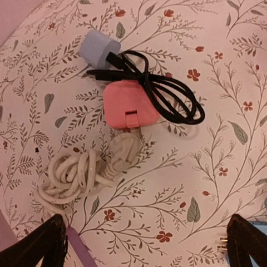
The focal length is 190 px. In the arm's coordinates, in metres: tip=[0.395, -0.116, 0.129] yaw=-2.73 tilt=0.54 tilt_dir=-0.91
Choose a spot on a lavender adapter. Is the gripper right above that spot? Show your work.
Lavender adapter: pixel (98, 46)
Spot straight below the gripper: (162, 184)
Offset right in the picture ~ -0.074 m
Offset up in the picture ~ 0.165 m
Picture right, in the arm's axes = (cos(yaw), sin(yaw)) = (cos(-2.73), sin(-2.73)) = (-0.916, -0.400)
Picture up, in the arm's axes = (-sin(yaw), cos(yaw)) = (0.400, -0.916)
Move = offset right * picture right + offset up * picture up = -0.074 * (-0.916, -0.400) + 0.165 * (0.400, -0.916) = (0.134, -0.122) m
Goal = tip + move = (0.395, -0.116) + (0.134, -0.122) = (0.529, -0.238) m
Distance to move = sqrt(0.134**2 + (-0.122)**2) = 0.181 m
Lined up (within 0.02 m)? 0.181 >= 0.02, so no
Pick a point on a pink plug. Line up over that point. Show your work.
Pink plug: pixel (128, 112)
Spot straight below the gripper: (162, 184)
Offset right in the picture ~ -0.039 m
Offset up in the picture ~ 0.086 m
Picture right, in the arm's axes = (cos(yaw), sin(yaw)) = (cos(-2.73), sin(-2.73)) = (-0.916, -0.400)
Picture up, in the arm's axes = (-sin(yaw), cos(yaw)) = (0.400, -0.916)
Move = offset right * picture right + offset up * picture up = -0.039 * (-0.916, -0.400) + 0.086 * (0.400, -0.916) = (0.070, -0.063) m
Goal = tip + move = (0.395, -0.116) + (0.070, -0.063) = (0.465, -0.179) m
Distance to move = sqrt(0.070**2 + (-0.063)**2) = 0.094 m
Lined up to begin with (within 0.02 m)? 0.094 >= 0.02, so no
